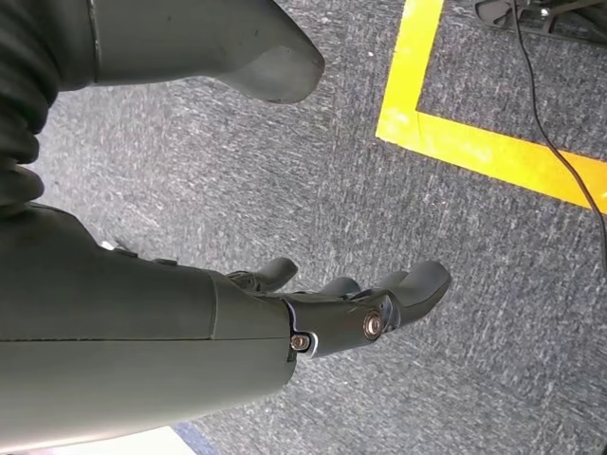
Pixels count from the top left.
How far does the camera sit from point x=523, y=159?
39 centimetres
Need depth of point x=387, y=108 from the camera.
46 centimetres
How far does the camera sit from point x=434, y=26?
42 centimetres
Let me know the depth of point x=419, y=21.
42 centimetres
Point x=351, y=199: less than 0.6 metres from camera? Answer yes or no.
yes
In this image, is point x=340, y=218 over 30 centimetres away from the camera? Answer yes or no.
yes
